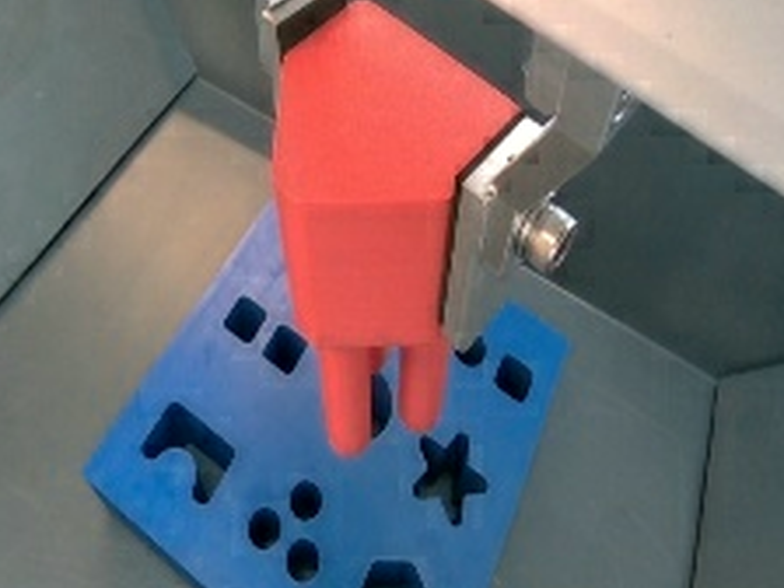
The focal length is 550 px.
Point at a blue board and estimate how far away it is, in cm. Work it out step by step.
Location: (365, 575)
Endpoints: (126, 408), (497, 554)
Apparent span = √((497 - 126)² + (554 - 408)²) = 399 px
True span ≈ 23.4 cm
Depth = focal length · true span / apparent span = 550 · 23.4 / 399 = 32.3 cm
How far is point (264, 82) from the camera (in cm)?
50.7
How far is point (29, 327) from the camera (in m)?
0.41
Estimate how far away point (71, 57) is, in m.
0.46
